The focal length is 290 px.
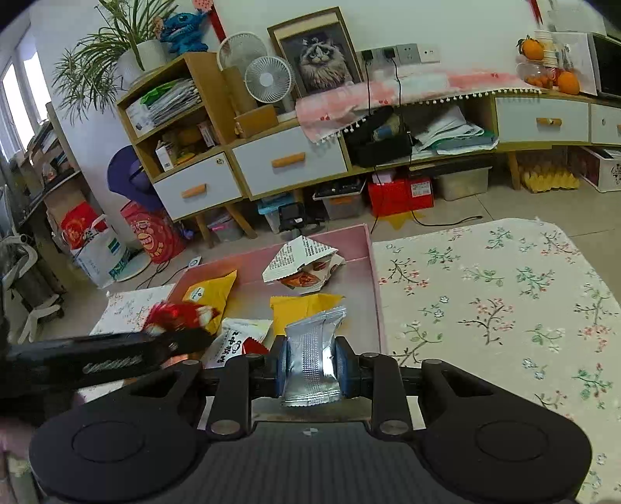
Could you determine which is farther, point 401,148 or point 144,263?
point 144,263

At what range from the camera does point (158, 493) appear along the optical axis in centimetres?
3.3

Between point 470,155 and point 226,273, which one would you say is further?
point 470,155

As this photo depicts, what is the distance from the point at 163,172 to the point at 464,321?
120.9 centimetres

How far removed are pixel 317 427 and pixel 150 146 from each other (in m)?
1.25

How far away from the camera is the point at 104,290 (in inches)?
54.30

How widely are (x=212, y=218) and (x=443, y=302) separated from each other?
1094 millimetres

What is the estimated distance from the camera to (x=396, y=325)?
248 mm

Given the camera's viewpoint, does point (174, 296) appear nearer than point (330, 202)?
Yes

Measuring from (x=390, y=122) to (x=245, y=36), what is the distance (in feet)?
2.19

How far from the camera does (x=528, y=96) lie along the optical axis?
1.993 ft

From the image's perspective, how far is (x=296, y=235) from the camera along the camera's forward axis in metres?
0.96

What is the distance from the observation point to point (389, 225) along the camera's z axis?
0.95 meters

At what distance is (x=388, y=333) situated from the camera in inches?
9.65

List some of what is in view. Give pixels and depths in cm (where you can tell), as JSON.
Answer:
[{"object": "floral tablecloth", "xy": [505, 302], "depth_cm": 22.2}, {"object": "silver foil packet", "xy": [312, 349], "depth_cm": 12.9}, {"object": "white packet", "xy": [237, 339]}, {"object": "red packet", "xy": [178, 313]}]

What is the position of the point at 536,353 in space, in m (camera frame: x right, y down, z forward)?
(0.180, 0.064, 0.173)

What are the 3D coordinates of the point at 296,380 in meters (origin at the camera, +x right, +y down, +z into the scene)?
(-0.007, 0.047, 0.121)

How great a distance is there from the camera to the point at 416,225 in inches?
35.45
